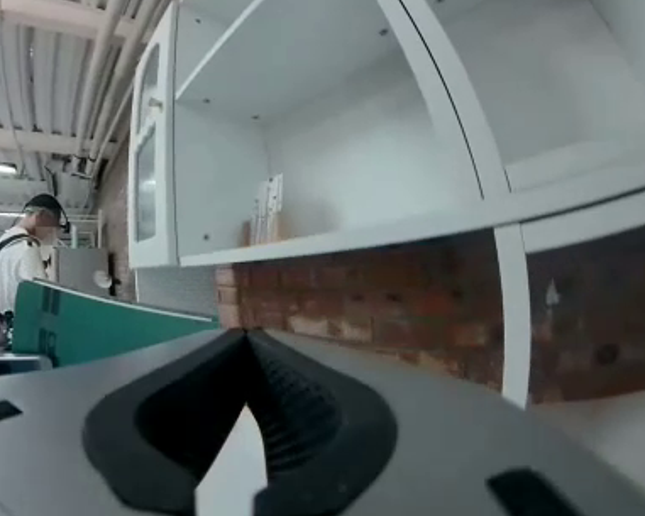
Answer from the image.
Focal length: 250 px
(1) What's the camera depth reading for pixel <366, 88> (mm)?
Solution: 406
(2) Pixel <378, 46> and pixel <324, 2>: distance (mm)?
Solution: 141
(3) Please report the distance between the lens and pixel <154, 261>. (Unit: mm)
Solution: 394
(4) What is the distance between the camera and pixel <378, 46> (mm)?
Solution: 350
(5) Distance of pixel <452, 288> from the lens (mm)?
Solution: 439
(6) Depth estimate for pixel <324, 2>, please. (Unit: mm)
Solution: 243
